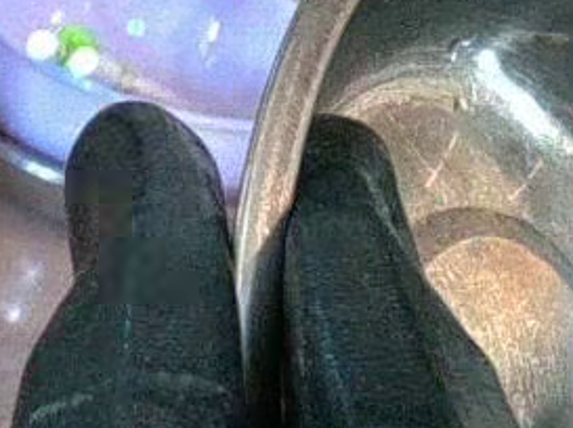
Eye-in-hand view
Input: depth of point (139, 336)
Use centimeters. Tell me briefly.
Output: In this image, the depth of point (139, 336) is roughly 6.3 cm.
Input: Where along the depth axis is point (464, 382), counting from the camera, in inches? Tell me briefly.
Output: The range from the camera to point (464, 382) is 2.6 in.
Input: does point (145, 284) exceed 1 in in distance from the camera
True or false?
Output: True.
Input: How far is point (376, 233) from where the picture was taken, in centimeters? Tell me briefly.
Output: Measured from the camera, point (376, 233) is 7.5 cm away.
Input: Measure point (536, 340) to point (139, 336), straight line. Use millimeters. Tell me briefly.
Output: A string stretched from point (536, 340) to point (139, 336) would measure 123 mm.
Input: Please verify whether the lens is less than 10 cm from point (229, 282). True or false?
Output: True.
